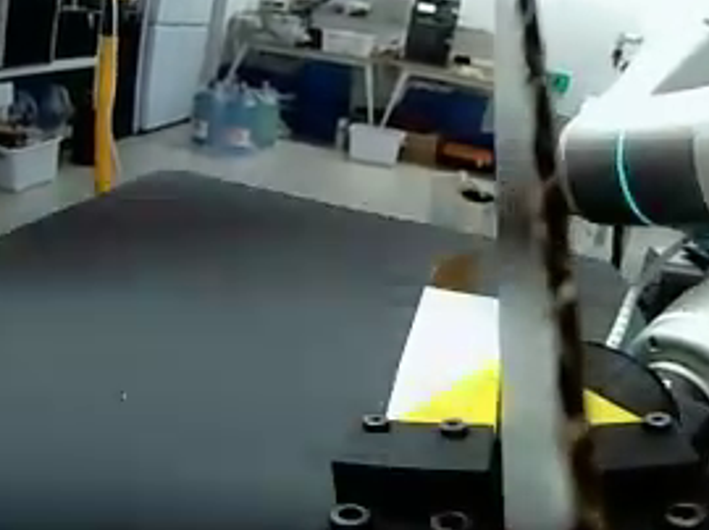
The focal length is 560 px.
I wonder if the point at x=248, y=253 is further away from the camera than the point at x=455, y=129. Reply YES or NO.
NO
How much distance separates the camera from the point at x=350, y=140 in m?
4.13 meters
I want to know how far the point at x=455, y=234 is from the camera. (Unit: m)
0.72 meters
If I'm looking through this camera, how far away is the point at x=211, y=276 in m?
0.53 meters
distance from camera to the point at x=319, y=11 in m?
4.58 meters
Let me know the depth of the point at x=400, y=190. (Unit: m)
3.56 meters
